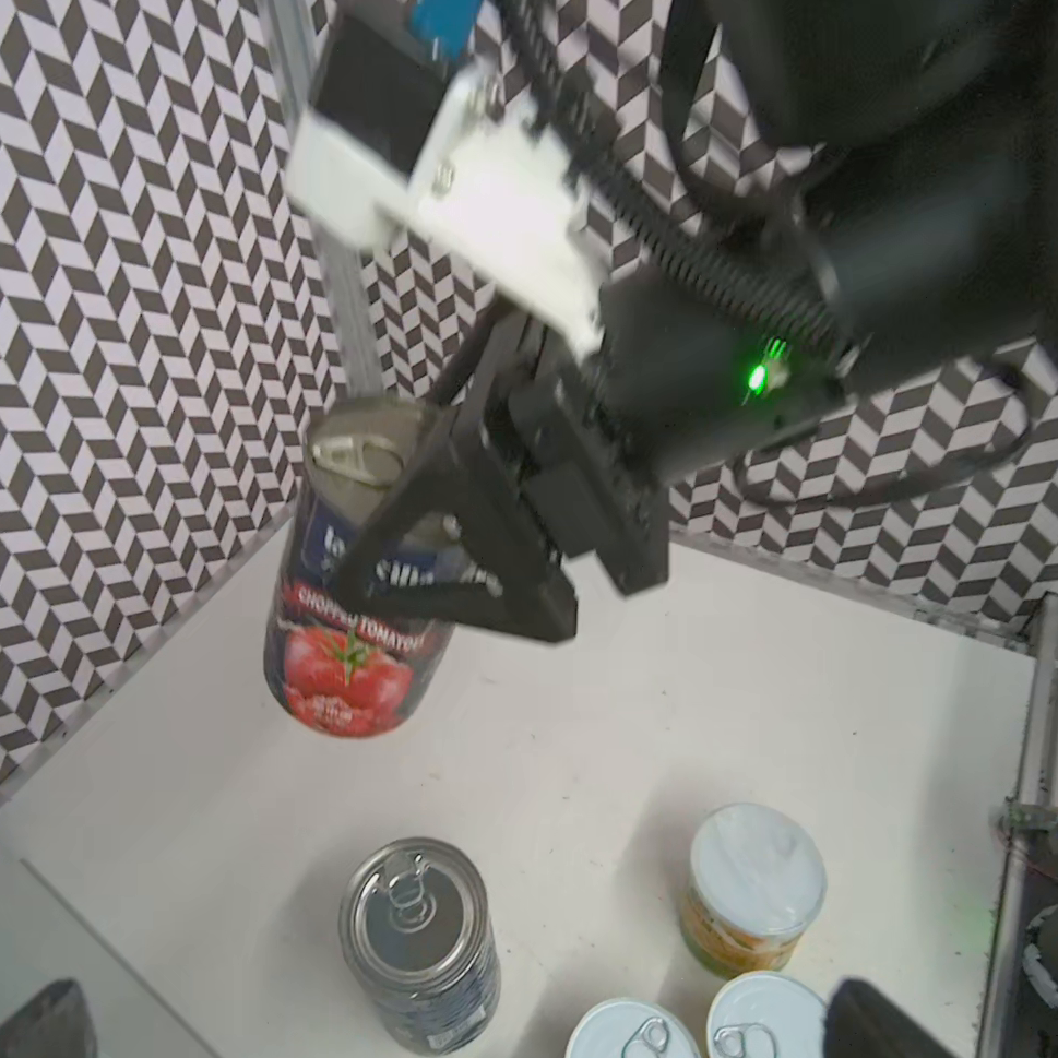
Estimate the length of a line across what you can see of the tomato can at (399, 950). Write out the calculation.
Physical size ≈ 8.1 cm
Edges: (346, 960), (490, 934)
Apparent size = √((490 - 346)² + (960 - 934)²) = 146 px
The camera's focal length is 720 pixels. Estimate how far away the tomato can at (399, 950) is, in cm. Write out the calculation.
Distance = focal length × physical size / apparent size = 720 × 8.1 / 146 = 39.9 cm
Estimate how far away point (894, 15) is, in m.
0.139
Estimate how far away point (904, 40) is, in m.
0.141
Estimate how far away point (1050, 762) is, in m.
0.544
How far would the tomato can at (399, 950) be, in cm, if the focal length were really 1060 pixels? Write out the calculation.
Distance = focal length × physical size / apparent size = 1060 × 8.1 / 146 = 58.8 cm
